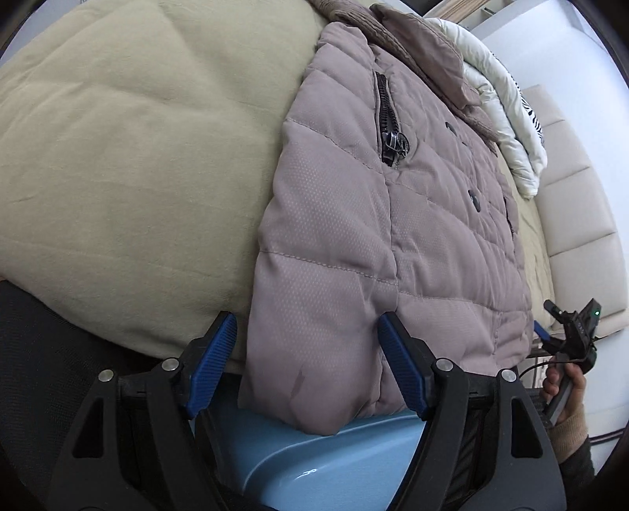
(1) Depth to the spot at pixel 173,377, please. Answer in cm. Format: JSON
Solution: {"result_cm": 6.1}
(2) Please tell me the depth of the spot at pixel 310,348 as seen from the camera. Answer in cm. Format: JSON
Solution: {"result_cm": 9.7}
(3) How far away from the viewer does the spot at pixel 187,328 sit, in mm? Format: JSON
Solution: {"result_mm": 97}
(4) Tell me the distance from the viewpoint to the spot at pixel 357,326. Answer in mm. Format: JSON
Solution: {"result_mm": 109}
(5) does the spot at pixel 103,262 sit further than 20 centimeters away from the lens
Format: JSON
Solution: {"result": false}
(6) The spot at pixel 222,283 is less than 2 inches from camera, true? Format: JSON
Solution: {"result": false}
